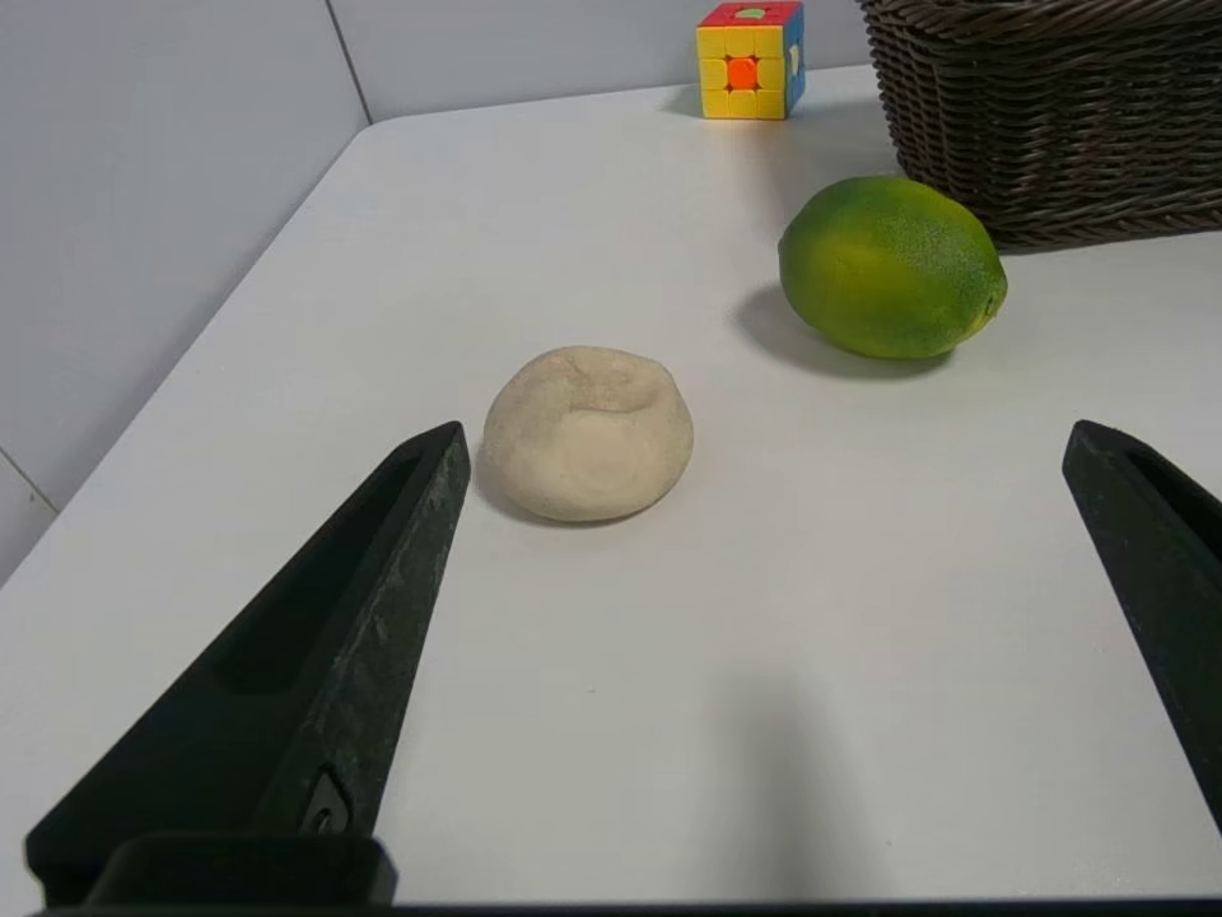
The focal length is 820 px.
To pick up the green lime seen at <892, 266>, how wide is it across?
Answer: Probably around 7.3 centimetres.
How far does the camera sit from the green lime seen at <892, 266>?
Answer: That's 27.4 centimetres.
